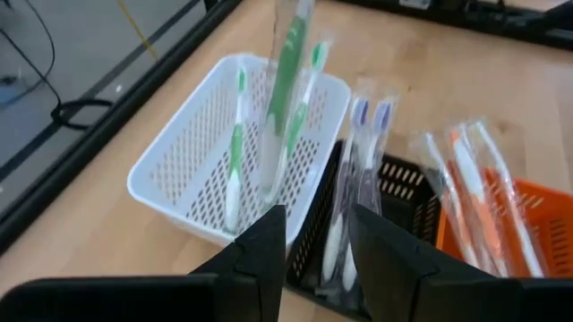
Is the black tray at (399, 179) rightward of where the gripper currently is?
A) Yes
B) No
A

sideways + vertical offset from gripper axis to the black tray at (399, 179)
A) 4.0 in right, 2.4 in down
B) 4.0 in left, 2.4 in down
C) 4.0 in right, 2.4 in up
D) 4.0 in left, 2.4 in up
A

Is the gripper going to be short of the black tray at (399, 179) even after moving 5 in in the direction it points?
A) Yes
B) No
A

